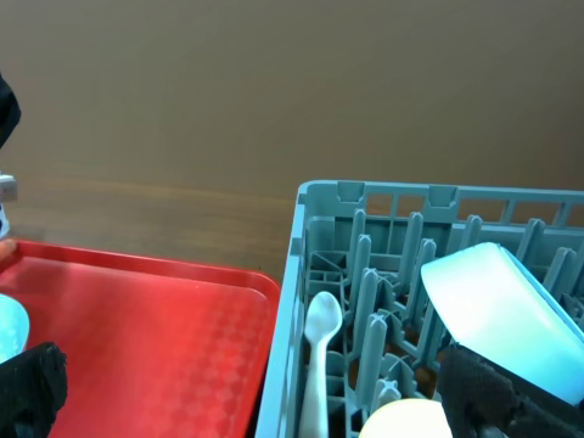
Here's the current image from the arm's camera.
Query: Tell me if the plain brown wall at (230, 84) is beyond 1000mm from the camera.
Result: No
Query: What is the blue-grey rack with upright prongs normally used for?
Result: It is normally used for holding dishes and utensils while they dry.
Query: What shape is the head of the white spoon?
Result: The head of the spoon is oval.
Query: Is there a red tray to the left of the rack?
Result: Yes, there is a red tray to the left of the rack.
